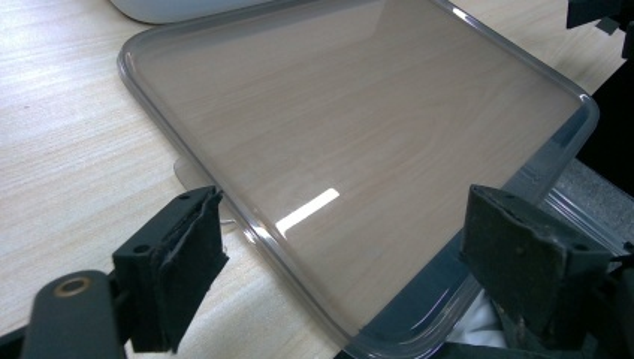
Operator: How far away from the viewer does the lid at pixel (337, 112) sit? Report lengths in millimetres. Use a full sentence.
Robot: The camera sees the lid at pixel (337, 112) at a depth of 214 millimetres.
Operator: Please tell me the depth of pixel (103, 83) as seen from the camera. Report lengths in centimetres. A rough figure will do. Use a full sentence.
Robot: From where the picture was taken, pixel (103, 83) is about 18 centimetres away.
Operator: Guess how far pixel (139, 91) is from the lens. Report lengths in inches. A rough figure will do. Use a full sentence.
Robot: The distance between the lens and pixel (139, 91) is 7 inches.
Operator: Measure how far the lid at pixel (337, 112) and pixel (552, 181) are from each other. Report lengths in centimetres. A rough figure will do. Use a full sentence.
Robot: The distance from the lid at pixel (337, 112) to pixel (552, 181) is 16 centimetres.
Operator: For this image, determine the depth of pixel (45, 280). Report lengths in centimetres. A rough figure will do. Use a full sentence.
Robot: The distance between the lens and pixel (45, 280) is 12 centimetres.
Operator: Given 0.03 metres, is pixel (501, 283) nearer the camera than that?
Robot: No.
